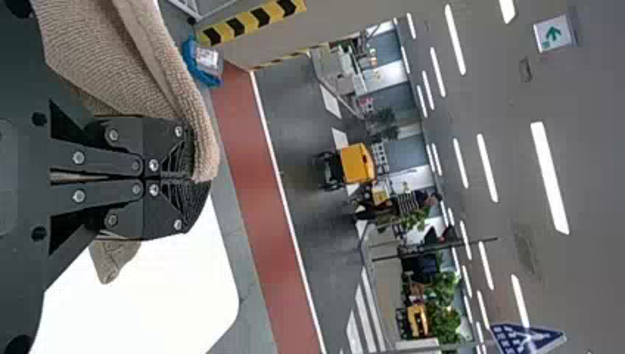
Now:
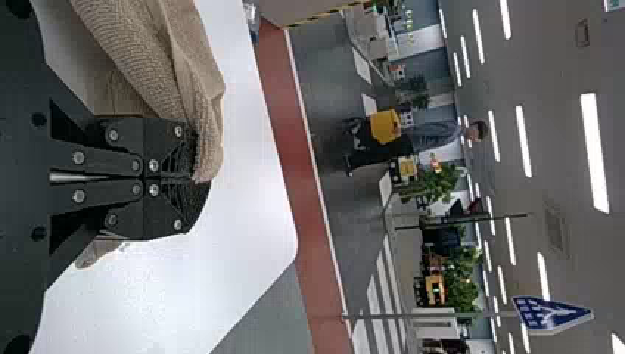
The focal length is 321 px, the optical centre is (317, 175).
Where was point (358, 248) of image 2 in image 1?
[335, 284]
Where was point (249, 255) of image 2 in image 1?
[173, 326]
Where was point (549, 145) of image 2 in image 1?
[510, 170]
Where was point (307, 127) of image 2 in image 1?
[275, 164]
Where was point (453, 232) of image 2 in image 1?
[431, 259]
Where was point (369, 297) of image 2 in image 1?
[349, 335]
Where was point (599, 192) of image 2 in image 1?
[558, 214]
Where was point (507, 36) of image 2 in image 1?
[462, 72]
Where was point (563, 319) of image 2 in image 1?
[540, 343]
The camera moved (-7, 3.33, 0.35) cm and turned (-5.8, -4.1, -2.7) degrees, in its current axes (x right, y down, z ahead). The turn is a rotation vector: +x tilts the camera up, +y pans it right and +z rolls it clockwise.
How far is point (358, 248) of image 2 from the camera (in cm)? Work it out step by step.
Match in image 1: (335, 284)
Lens distortion: small
Without the rotation = (335, 284) rotated by (5.8, 4.1, 2.7) degrees = (353, 251)
Disparity in x = 353 - 358 = -5 px, too small to triangulate
Depth ~ 425.1 cm
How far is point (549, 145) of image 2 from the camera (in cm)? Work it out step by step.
Match in image 1: (510, 170)
Lens distortion: small
Without the rotation = (510, 170) rotated by (5.8, 4.1, 2.7) degrees = (545, 146)
Disparity in x = 545 - 549 = -4 px, too small to triangulate
Depth ~ 459.0 cm
